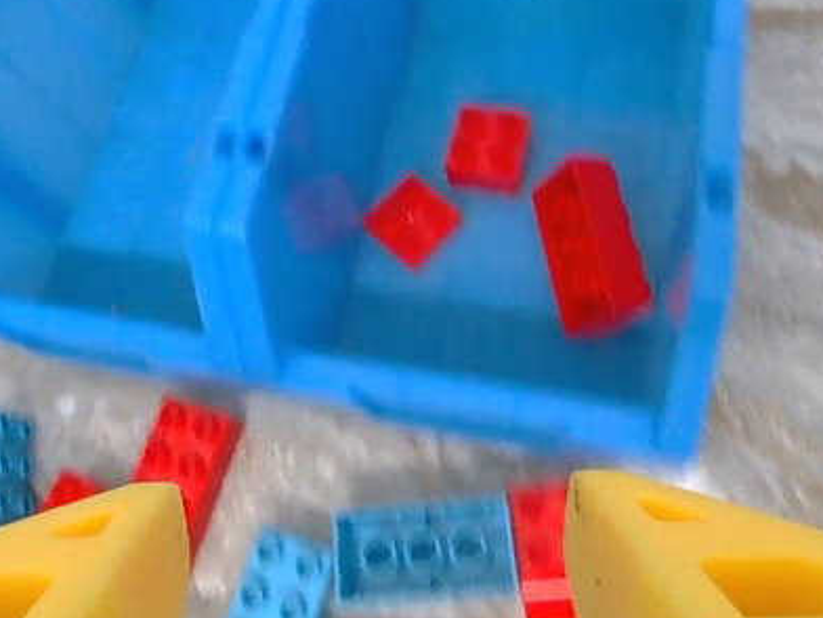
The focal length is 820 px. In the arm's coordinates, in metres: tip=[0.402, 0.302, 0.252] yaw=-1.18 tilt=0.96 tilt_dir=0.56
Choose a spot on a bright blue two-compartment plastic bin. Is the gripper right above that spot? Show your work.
Bright blue two-compartment plastic bin: pixel (229, 5)
Going straight down, the gripper lands at: (526, 602)
Gap right in the picture ≈ -0.127 m
Gap up in the picture ≈ 0.297 m
Picture right, in the arm's axes = (cos(yaw), sin(yaw)) = (cos(-1.18), sin(-1.18)) = (0.381, -0.925)
Picture up, in the arm's axes = (-sin(yaw), cos(yaw)) = (0.925, 0.381)
Move = gap right · picture right + gap up · picture up = -0.127 · (0.381, -0.925) + 0.297 · (0.925, 0.381) = (0.226, 0.231) m
New position = tip + move = (0.402, 0.302) + (0.226, 0.231) = (0.628, 0.533) m
Distance to move = √(0.226² + 0.231²) = 0.323 m
Lined up (within 0.02 m)? 0.323 ≥ 0.02, so no
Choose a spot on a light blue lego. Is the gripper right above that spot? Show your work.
Light blue lego: pixel (276, 608)
Going straight down, the gripper lands at: (526, 602)
Gap right in the picture ≈ -0.088 m
Gap up in the picture ≈ 0.001 m
Picture right, in the arm's axes = (cos(yaw), sin(yaw)) = (cos(-1.18), sin(-1.18)) = (0.381, -0.925)
Picture up, in the arm's axes = (-sin(yaw), cos(yaw)) = (0.925, 0.381)
Move = gap right · picture right + gap up · picture up = -0.088 · (0.381, -0.925) + 0.001 · (0.925, 0.381) = (-0.033, 0.082) m
New position = tip + move = (0.402, 0.302) + (-0.033, 0.082) = (0.369, 0.384) m
Distance to move = √((-0.033)² + 0.082²) = 0.088 m
Lined up (within 0.02 m)? 0.088 ≥ 0.02, so no
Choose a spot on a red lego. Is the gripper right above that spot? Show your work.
Red lego: pixel (599, 278)
Going straight down, the gripper lands at: (526, 602)
Gap right in the picture ≈ 0.040 m
Gap up in the picture ≈ 0.109 m
Picture right, in the arm's axes = (cos(yaw), sin(yaw)) = (cos(-1.18), sin(-1.18)) = (0.381, -0.925)
Picture up, in the arm's axes = (-sin(yaw), cos(yaw)) = (0.925, 0.381)
Move = gap right · picture right + gap up · picture up = 0.040 · (0.381, -0.925) + 0.109 · (0.925, 0.381) = (0.116, 0.005) m
New position = tip + move = (0.402, 0.302) + (0.116, 0.005) = (0.518, 0.307) m
Distance to move = √(0.116² + 0.005²) = 0.116 m
Lined up (within 0.02 m)? 0.116 ≥ 0.02, so no
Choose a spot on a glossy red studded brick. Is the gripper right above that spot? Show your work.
Glossy red studded brick: pixel (412, 219)
Going straight down, the gripper lands at: (526, 602)
Gap right in the picture ≈ -0.033 m
Gap up in the picture ≈ 0.151 m
Picture right, in the arm's axes = (cos(yaw), sin(yaw)) = (cos(-1.18), sin(-1.18)) = (0.381, -0.925)
Picture up, in the arm's axes = (-sin(yaw), cos(yaw)) = (0.925, 0.381)
Move = gap right · picture right + gap up · picture up = -0.033 · (0.381, -0.925) + 0.151 · (0.925, 0.381) = (0.127, 0.088) m
New position = tip + move = (0.402, 0.302) + (0.127, 0.088) = (0.529, 0.390) m
Distance to move = √(0.127² + 0.088²) = 0.155 m
Lined up (within 0.02 m)? 0.155 ≥ 0.02, so no
